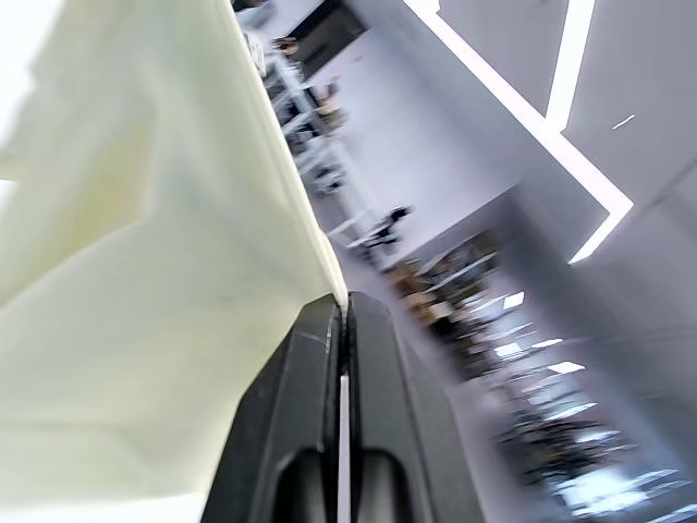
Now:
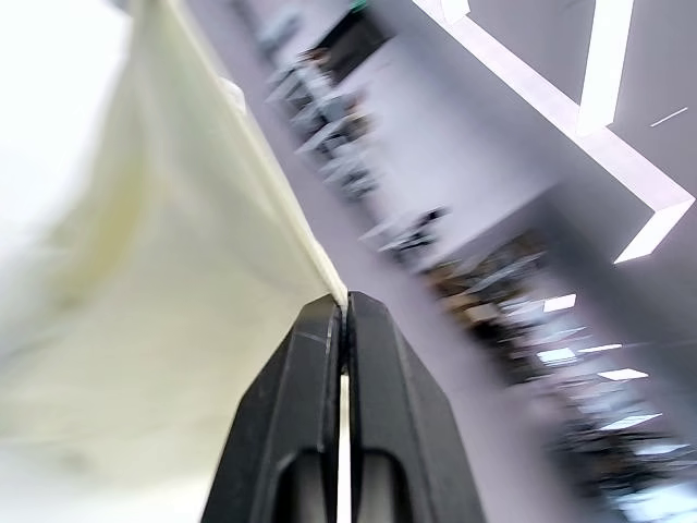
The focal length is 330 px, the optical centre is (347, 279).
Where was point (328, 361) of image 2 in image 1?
on the gripper
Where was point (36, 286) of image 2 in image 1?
out of view
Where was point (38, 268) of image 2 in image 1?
out of view
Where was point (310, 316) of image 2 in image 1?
on the gripper
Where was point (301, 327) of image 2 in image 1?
on the gripper
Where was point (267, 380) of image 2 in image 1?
on the gripper
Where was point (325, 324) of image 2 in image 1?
on the gripper
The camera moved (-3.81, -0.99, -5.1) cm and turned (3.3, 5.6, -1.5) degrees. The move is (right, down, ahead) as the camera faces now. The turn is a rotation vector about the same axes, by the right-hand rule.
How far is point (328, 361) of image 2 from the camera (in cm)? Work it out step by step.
In image 1: it moves with the camera, so can't triangulate
Depth by eye ≈ 6.7 cm
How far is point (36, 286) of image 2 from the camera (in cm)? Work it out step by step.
In image 1: out of view, so can't triangulate
Depth by eye ≈ 20.6 cm
